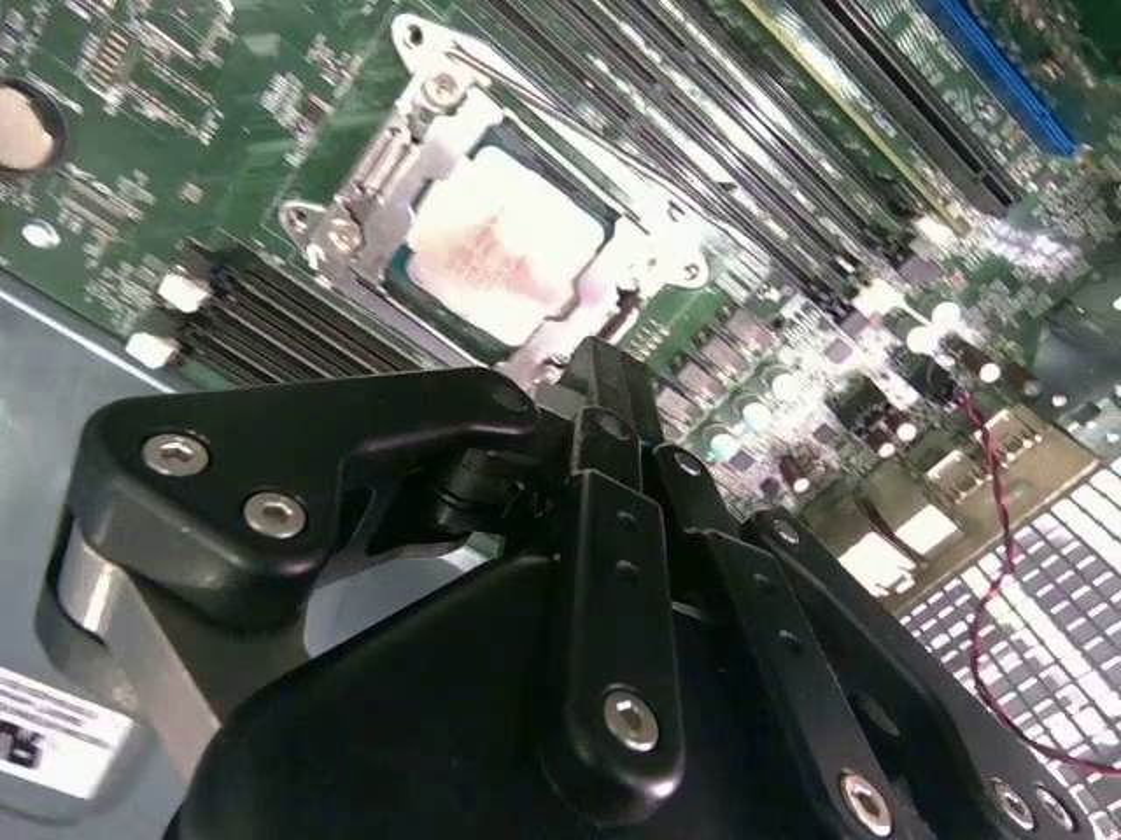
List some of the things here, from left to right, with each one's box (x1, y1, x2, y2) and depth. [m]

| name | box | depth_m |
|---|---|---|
| green motherboard | [0, 0, 1121, 511] | 0.188 |
| red wire | [963, 392, 1121, 777] | 0.191 |

